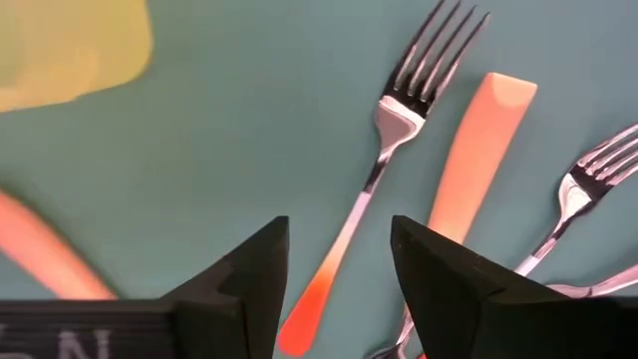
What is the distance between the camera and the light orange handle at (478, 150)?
0.13m
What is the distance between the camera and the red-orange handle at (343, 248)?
0.15m
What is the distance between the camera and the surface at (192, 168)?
0.15m
